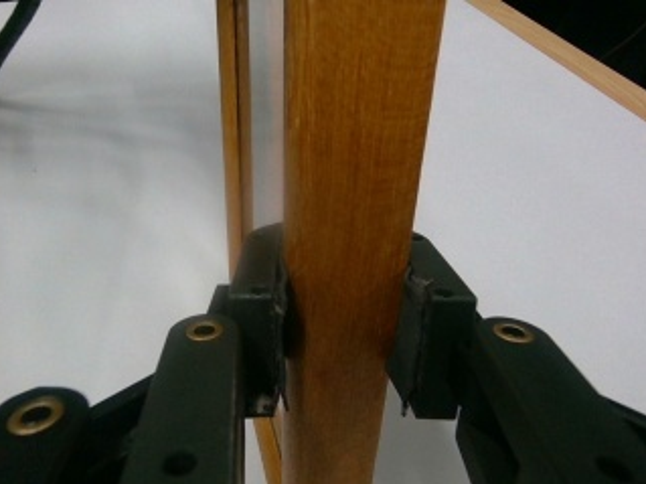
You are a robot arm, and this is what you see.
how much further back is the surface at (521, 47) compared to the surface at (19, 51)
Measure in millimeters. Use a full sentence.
Relative to the camera, the surface at (521, 47) is deeper than the surface at (19, 51) by 102 millimeters.
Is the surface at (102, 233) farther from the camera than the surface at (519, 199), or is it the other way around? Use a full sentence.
Of the surface at (102, 233) and the surface at (519, 199), the more distant from the viewpoint is the surface at (519, 199).
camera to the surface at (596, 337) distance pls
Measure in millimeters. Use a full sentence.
In camera coordinates, the surface at (596, 337) has a depth of 241 millimeters.
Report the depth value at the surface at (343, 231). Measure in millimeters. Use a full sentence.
The surface at (343, 231) has a depth from the camera of 77 millimeters.
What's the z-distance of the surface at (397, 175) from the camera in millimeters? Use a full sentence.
The surface at (397, 175) is at a depth of 75 millimeters.
